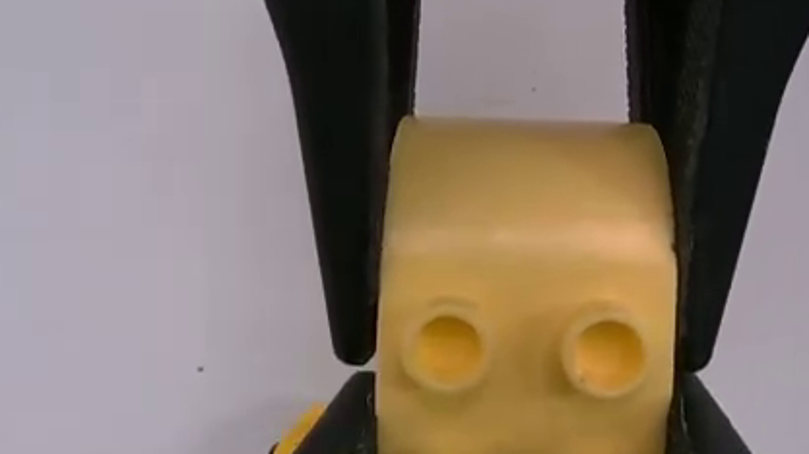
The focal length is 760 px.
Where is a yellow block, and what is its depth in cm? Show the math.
Position in the image: (526, 253)
Opposite edges: (376, 337), (673, 346)
Apparent size = √((673 − 376)² + (346 − 337)²) = 297 px
True size ≈ 3.2 cm
Depth = focal length × true size / apparent size = 760 × 3.2 / 297 = 8.2 cm
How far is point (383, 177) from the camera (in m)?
0.08
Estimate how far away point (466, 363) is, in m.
0.08
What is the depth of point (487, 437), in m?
0.08
